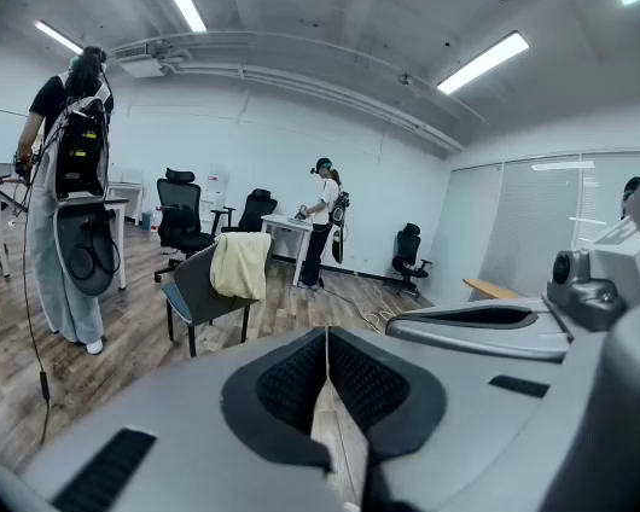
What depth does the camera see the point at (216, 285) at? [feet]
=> approximately 1.9 ft
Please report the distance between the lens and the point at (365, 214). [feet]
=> approximately 9.6 ft
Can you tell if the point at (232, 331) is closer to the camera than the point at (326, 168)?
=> yes
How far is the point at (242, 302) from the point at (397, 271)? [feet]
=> approximately 9.0 ft
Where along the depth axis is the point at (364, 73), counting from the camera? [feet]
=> approximately 6.7 ft
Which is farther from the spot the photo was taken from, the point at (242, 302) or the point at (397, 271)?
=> the point at (397, 271)
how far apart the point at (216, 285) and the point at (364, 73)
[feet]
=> approximately 11.5 ft
